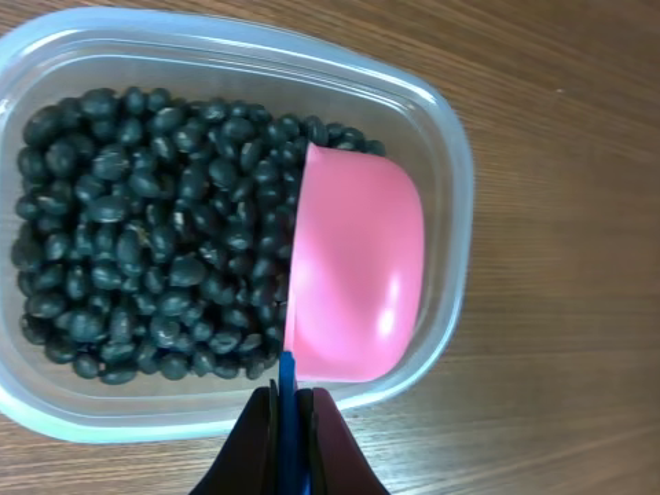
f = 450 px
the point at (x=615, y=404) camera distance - 15 inches
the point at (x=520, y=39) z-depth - 11 inches
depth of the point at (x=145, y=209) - 5 inches
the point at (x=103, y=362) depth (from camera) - 5 inches
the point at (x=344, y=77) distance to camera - 6 inches
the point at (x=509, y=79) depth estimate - 11 inches
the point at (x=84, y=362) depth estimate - 5 inches
